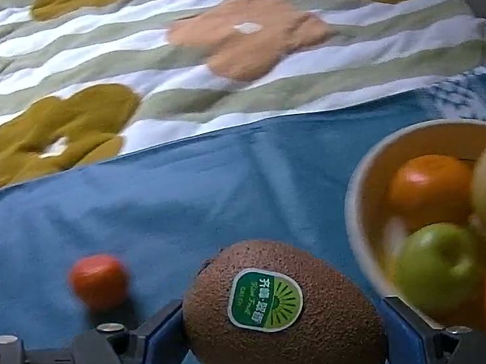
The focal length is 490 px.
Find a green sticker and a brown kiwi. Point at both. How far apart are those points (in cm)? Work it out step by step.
Green sticker: at (266, 301), depth ≈ 12.3 cm
Brown kiwi: at (328, 357), depth ≈ 12.0 cm
Offset across the image ≈ 2.1 cm
Depth offset = 12.3 − 12.0 = 0.3 cm
Straight-line distance = √(offset across the image² + depth offset²) = √(2.1² + 0.3²) = 2.1 cm
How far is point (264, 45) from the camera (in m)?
0.82
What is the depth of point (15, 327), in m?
0.28
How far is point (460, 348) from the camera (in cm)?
9.4
